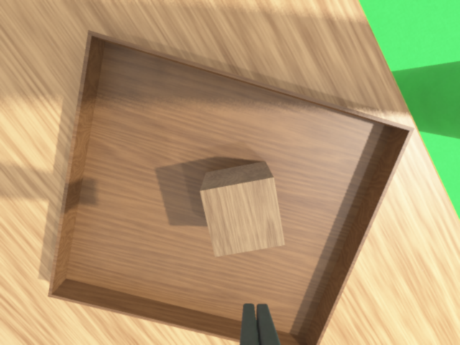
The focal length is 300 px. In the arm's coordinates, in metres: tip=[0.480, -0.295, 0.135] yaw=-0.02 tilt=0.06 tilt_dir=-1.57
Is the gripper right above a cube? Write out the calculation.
Cube: pixel (241, 209)
Spot straight below the gripper: (244, 226)
Error right in the picture ≈ -0.002 m
Error up in the picture ≈ 0.013 m
Picture right, in the arm's axes = (cos(yaw), sin(yaw)) = (cos(-0.02), sin(-0.02)) = (1.000, -0.020)
Picture up, in the arm's axes = (-sin(yaw), cos(yaw)) = (0.020, 1.000)
Move = error right × picture right + error up × picture up = -0.002 × (1.000, -0.020) + 0.013 × (0.020, 1.000) = (-0.002, 0.013) m
New position = tip + move = (0.480, -0.295) + (-0.002, 0.013) = (0.478, -0.282) m
Length of the move = √((-0.002)² + 0.013²) = 0.013 m
Lined up (within 0.02 m)? 0.013 < 0.02, so yes
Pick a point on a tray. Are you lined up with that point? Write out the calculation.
Tray: pixel (157, 206)
Spot straight below the gripper: (244, 226)
Error right in the picture ≈ -0.073 m
Error up in the picture ≈ -0.005 m, after correcting for the viewing angle (in raw pixels, the point is above the landing spot)
Picture right, in the arm's axes = (cos(yaw), sin(yaw)) = (cos(-0.02), sin(-0.02)) = (1.000, -0.020)
Picture up, in the arm's axes = (-sin(yaw), cos(yaw)) = (0.020, 1.000)
Move = error right × picture right + error up × picture up = -0.073 × (1.000, -0.020) + (-0.005) × (0.020, 1.000) = (-0.073, -0.004) m
New position = tip + move = (0.480, -0.295) + (-0.073, -0.004) = (0.407, -0.299) m
Length of the move = √((-0.073)² + (-0.004)²) = 0.073 m
Lined up (within 0.02 m)? 0.073 ≥ 0.02, so no
